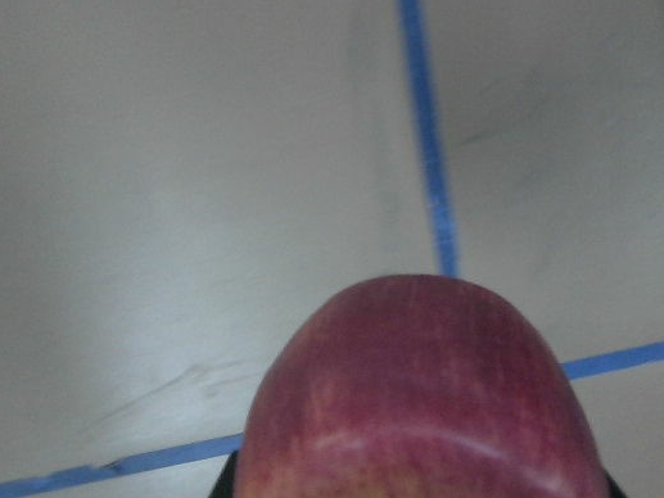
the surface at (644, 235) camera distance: 271mm
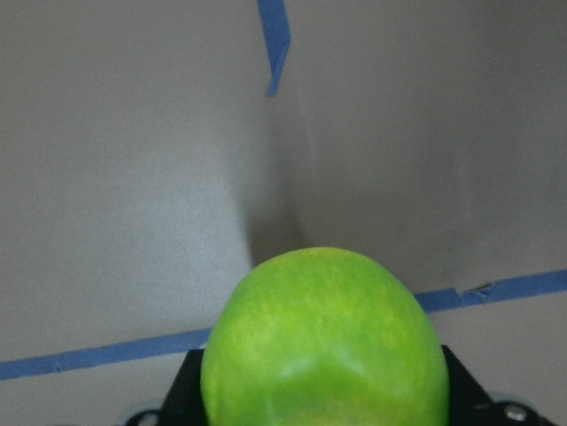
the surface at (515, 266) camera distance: 170mm
